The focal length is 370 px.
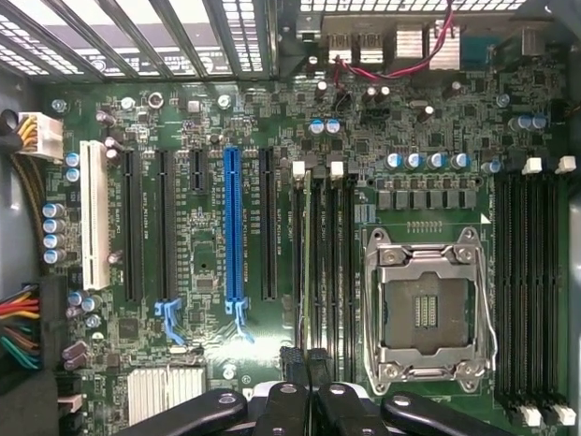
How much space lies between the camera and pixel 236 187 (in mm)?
218

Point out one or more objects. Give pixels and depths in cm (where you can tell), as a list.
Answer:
- ram (309, 266)
- CPU socket (426, 308): 22.5 cm

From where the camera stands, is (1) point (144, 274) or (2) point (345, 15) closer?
(2) point (345, 15)

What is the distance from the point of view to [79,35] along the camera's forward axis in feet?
0.550

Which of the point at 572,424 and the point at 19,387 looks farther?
the point at 572,424

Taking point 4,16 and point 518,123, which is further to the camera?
point 518,123

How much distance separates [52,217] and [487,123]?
270mm

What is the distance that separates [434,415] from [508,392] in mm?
184

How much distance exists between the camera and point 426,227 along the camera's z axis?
22.7cm

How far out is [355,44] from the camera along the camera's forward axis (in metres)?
0.214

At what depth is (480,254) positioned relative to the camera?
0.737 ft

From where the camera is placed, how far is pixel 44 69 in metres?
0.202

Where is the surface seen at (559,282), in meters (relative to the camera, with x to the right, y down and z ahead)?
(0.168, 0.040, 0.228)

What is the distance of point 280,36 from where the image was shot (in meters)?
0.202

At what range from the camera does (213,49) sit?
0.184m

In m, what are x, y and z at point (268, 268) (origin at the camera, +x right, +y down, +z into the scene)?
(-0.013, 0.030, 0.223)

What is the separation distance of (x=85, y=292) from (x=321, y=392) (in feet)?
0.584

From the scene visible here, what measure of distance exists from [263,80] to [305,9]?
51 millimetres
